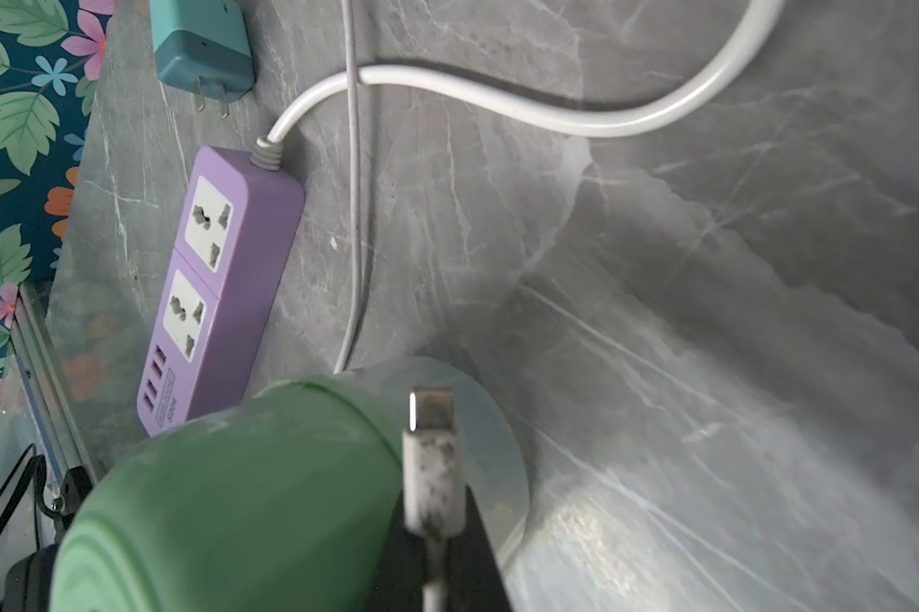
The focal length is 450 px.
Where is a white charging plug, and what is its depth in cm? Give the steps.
Pixel: (430, 442)
Endpoints: (405, 526), (464, 526)
Size in pixels = 464 - 405 = 59 px
Physical size ≈ 1.0 cm
Distance from the camera = focal length × physical size / size in pixels = 450 × 1.0 / 59 = 7.6 cm
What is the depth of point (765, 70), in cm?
11.6
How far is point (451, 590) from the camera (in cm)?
6.8
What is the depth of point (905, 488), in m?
0.101
